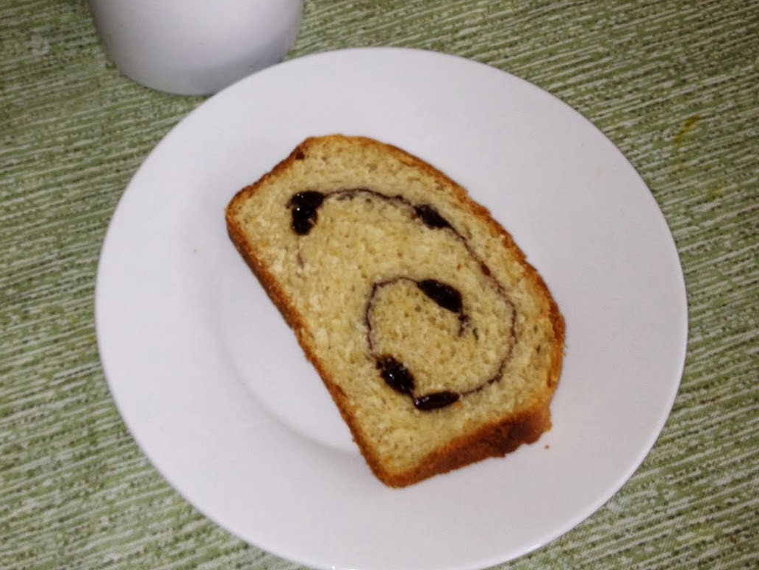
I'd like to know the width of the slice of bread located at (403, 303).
Just about 3.5 inches.
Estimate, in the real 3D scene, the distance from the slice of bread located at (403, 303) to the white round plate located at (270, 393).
About 2.1 inches.
